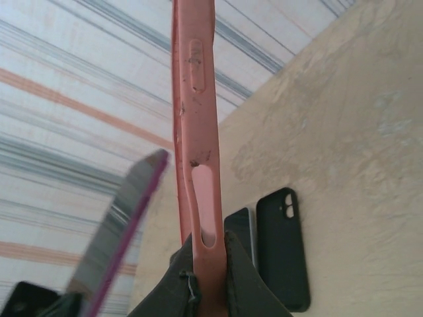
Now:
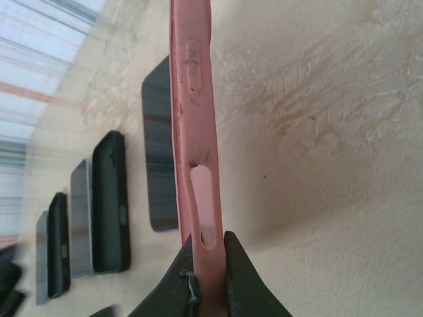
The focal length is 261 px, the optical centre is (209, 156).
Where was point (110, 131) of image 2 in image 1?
[283, 188]
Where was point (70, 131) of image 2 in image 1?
hidden
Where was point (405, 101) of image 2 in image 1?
out of view
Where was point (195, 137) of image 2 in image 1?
moved
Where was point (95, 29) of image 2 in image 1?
[249, 104]
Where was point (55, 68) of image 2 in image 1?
hidden
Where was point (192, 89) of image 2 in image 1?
moved
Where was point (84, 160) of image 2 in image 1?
[246, 208]
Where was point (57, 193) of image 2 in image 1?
hidden
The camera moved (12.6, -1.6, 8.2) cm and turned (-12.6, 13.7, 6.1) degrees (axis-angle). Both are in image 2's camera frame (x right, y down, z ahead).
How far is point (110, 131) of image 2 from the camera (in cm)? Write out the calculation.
In image 1: (283, 188)
Lens distortion: small
Without the rotation = (283, 188) rotated by (12.6, -13.7, -6.1) degrees = (218, 126)
Parallax in x = 218 - 110 = 108 px
Pixels from centre = 218 - 209 = 9 px
Depth = (focal length · move right - pixels from centre · move ahead) / parallax = (261 · 12.6 - 9 · 8.2) / 108 = (3288.6 - 73.8) / 108 = 3214.8 / 108 = 29.8 cm
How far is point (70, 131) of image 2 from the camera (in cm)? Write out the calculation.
In image 1: hidden, so can't triangulate
Estimated depth ≈ 45.3 cm
